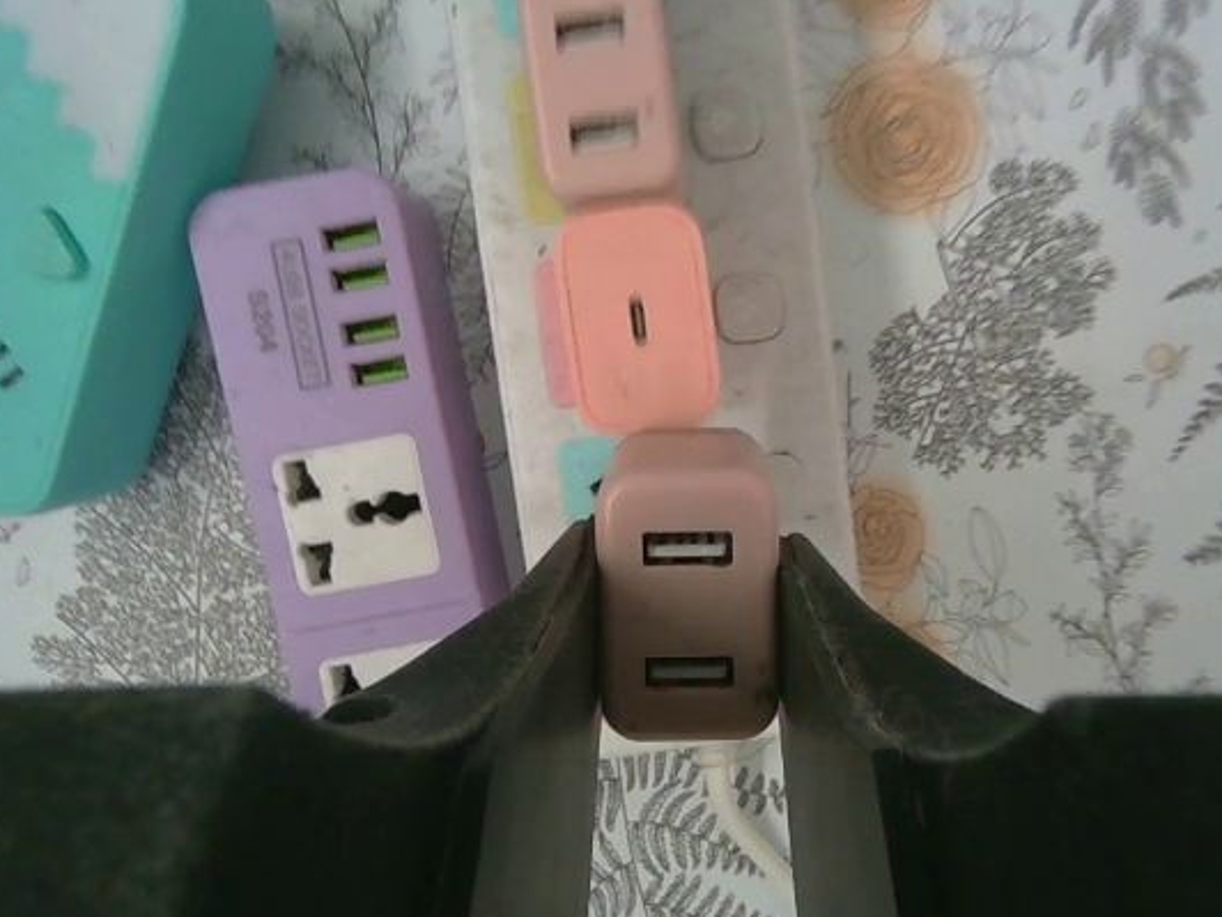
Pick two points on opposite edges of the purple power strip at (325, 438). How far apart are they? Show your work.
Physical span ~ 5.5 cm
Edges: (236, 458), (472, 406)
Apparent span = sqrt((472 - 236)**2 + (458 - 406)**2) = 242 px
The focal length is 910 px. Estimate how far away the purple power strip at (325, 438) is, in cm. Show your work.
Distance from the camera = focal length * physical span / apparent span = 910 * 5.5 / 242 = 20.7 cm
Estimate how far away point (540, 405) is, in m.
0.20
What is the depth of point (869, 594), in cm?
24.6
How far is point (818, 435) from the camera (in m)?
0.21
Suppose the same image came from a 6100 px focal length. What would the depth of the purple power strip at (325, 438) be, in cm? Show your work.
Distance from the camera = focal length * physical span / apparent span = 6100 * 5.5 / 242 = 138.6 cm
